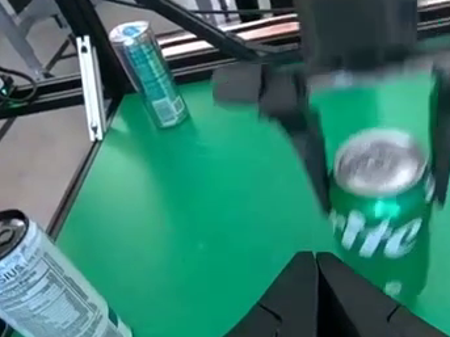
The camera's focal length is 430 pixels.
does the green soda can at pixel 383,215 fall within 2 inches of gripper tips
No.
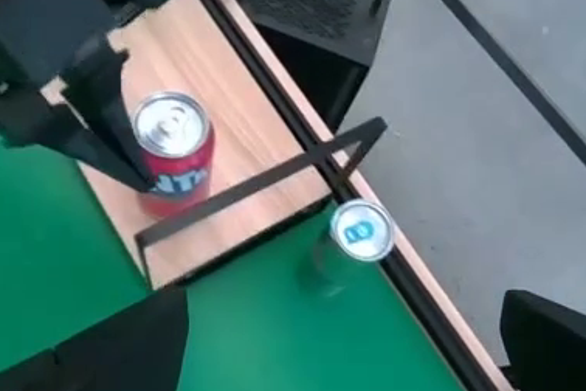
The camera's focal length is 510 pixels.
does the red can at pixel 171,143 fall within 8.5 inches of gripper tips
No.
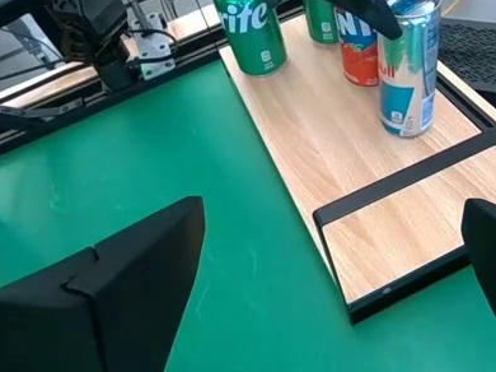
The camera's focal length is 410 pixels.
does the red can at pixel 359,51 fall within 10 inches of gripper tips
No.
